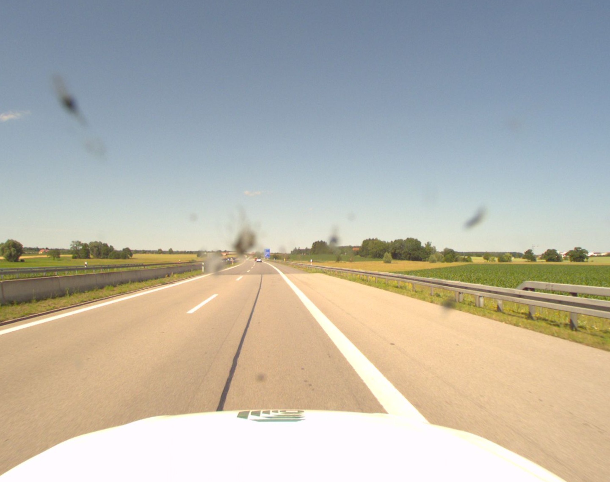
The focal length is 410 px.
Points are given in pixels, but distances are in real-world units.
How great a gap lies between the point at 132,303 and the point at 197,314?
4.39 meters

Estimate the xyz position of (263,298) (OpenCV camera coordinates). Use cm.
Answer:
(-166, 222, 1576)

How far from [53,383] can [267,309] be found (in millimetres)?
7695

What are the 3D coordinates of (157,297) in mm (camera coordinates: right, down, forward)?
(-6194, 2367, 16515)

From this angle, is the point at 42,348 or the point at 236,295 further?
the point at 236,295

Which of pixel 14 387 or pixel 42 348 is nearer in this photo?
pixel 14 387

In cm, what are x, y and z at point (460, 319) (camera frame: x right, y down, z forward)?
(363, 188, 1010)

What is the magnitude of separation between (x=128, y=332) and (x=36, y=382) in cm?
363

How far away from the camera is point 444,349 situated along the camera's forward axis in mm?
6913

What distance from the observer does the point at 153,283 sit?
25.1 meters

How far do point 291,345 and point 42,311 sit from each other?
9.15 meters

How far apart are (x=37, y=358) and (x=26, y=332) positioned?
10.0 feet

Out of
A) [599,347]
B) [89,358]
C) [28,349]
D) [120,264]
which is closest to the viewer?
[89,358]

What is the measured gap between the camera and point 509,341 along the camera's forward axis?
763 cm

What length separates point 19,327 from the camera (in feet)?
30.0

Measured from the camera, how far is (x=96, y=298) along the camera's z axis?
1584 centimetres

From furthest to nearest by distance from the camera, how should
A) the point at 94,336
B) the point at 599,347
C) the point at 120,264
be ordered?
the point at 120,264, the point at 94,336, the point at 599,347

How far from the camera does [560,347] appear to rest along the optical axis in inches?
280

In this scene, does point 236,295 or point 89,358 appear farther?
point 236,295

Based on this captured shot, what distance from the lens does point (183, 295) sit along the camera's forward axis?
17847 millimetres

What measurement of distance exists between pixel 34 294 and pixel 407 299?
13225mm

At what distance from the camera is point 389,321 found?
9.97 m

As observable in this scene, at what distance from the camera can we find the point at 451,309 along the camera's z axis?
1208 centimetres
